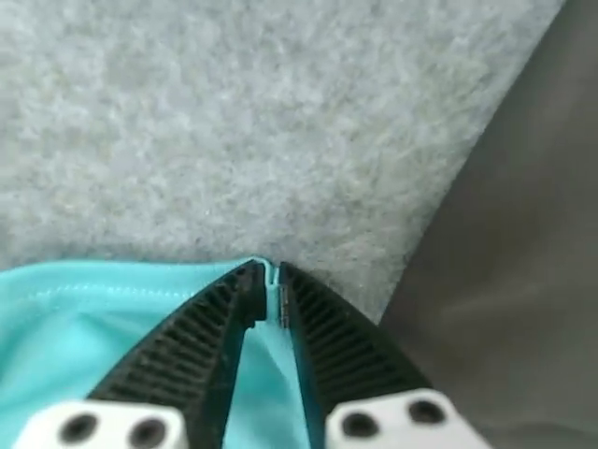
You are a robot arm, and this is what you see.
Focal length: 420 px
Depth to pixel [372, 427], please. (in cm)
7.6 centimeters
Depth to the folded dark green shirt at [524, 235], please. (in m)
0.101 meters
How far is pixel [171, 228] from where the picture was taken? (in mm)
116 millimeters
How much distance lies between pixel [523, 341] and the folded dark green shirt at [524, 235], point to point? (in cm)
3.3 centimeters
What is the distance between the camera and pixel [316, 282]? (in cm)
11.3 centimeters
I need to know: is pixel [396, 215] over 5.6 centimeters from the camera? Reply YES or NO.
YES
